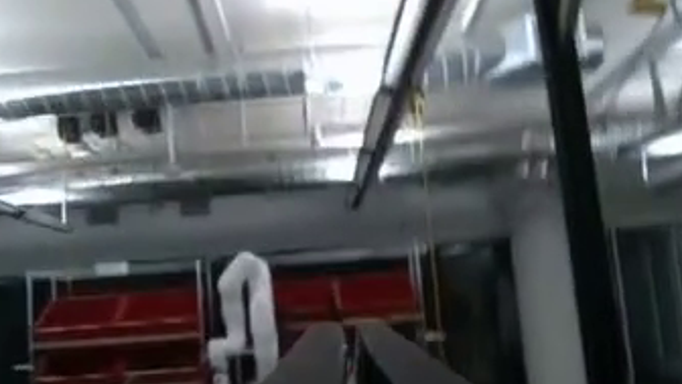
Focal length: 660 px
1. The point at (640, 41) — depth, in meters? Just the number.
4.36
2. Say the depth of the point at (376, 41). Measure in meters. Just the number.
4.24
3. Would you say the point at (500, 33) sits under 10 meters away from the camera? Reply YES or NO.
YES
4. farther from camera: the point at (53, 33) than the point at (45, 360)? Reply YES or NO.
NO
